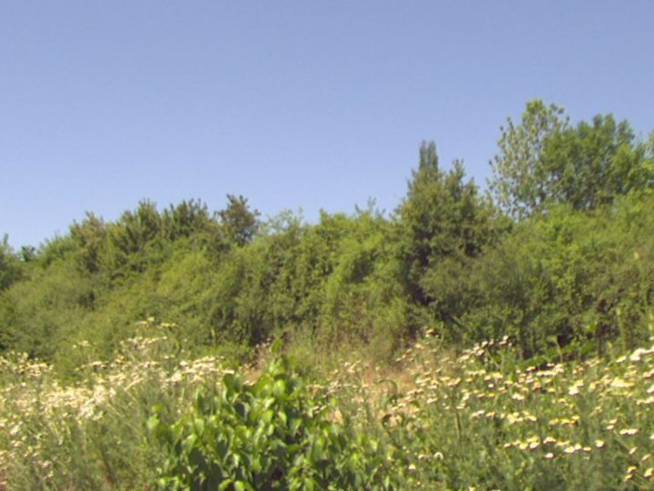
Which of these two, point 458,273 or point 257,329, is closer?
point 458,273

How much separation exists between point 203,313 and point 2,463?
32774 mm

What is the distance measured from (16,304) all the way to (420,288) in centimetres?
2626

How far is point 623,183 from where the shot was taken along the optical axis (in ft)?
138

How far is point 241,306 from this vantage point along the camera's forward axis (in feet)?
123

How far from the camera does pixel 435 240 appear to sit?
1297 inches

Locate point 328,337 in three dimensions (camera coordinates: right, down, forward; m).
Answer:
(0.05, 3.51, 35.33)

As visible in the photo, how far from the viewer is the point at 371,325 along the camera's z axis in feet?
113

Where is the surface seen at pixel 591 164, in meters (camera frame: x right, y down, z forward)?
(12.31, -3.61, 42.84)

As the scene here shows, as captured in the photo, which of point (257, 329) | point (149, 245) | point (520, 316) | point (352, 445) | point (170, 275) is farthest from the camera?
point (149, 245)

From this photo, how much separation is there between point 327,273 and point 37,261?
119ft

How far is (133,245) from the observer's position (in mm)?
47036

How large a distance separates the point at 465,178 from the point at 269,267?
9.27 m

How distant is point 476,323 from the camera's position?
89.6 feet

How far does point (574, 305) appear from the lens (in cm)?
2786

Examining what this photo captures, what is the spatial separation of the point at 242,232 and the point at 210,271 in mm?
2253

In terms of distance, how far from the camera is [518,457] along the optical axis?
145 inches

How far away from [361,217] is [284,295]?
5.35 meters

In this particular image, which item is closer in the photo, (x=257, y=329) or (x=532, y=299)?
(x=532, y=299)

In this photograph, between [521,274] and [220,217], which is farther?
[220,217]

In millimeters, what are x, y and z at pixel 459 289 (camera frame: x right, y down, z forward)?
(3986, 1318, 27427)

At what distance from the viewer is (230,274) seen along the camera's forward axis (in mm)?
38925

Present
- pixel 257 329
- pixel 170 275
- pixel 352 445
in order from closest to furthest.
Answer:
pixel 352 445 < pixel 257 329 < pixel 170 275
